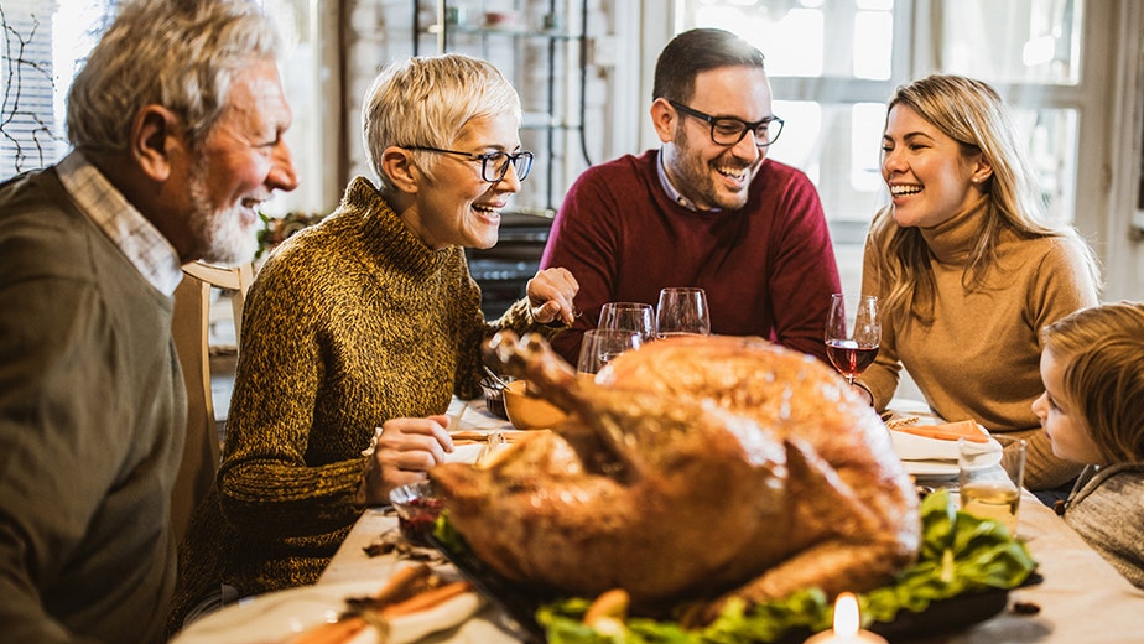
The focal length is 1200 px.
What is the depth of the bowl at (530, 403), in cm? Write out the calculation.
Edges: (506, 385), (557, 424)
Physical size ≈ 9.6 cm
Apparent size = √((557 - 506)² + (424 - 385)²) = 64 px
Distance from the camera = focal length · physical size / apparent size = 1200 · 9.6 / 64 = 180.0 cm
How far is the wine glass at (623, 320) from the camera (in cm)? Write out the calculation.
Edges: (600, 311), (655, 324)
Physical size ≈ 9.3 cm
Apparent size = √((655 - 600)² + (324 - 311)²) = 57 px
Distance from the camera = focal length · physical size / apparent size = 1200 · 9.3 / 57 = 195.8 cm
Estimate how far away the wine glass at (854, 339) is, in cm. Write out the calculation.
Edges: (858, 298), (851, 383)
Physical size ≈ 15.2 cm
Apparent size = √((858 - 851)² + (383 - 298)²) = 85 px
Distance from the camera = focal length · physical size / apparent size = 1200 · 15.2 / 85 = 214.6 cm
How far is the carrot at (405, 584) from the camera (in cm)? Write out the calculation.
Edges: (373, 601), (428, 565)
Physical size ≈ 6.6 cm
Apparent size = √((428 - 373)² + (601 - 565)²) = 66 px
Distance from the camera = focal length · physical size / apparent size = 1200 · 6.6 / 66 = 120.0 cm
